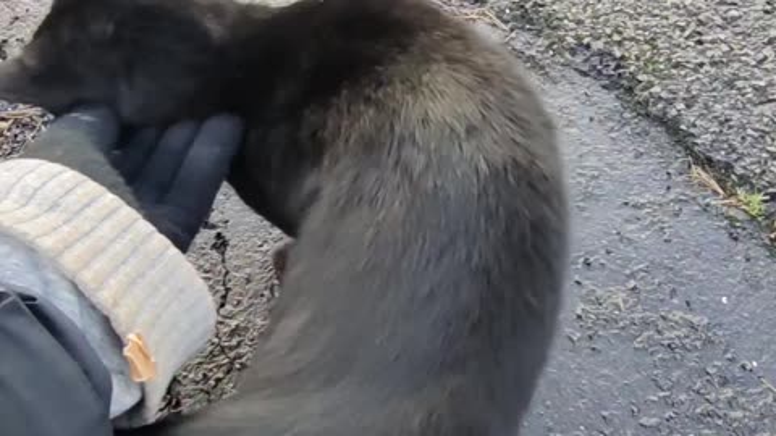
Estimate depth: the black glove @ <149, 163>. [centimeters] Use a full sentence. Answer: Looking through the camera, the black glove @ <149, 163> is about 129.3 cm away.
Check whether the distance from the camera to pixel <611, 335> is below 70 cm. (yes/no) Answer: No.
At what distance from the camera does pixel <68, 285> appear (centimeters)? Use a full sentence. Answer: From the viewpoint of this photo, pixel <68, 285> is 113.7 cm away.
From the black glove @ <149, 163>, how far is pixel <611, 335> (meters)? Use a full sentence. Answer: A string stretched from the black glove @ <149, 163> to pixel <611, 335> would measure 0.342 m.
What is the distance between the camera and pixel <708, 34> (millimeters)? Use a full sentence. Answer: In camera coordinates, pixel <708, 34> has a depth of 1561 mm.
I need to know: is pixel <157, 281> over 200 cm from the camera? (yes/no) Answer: No.
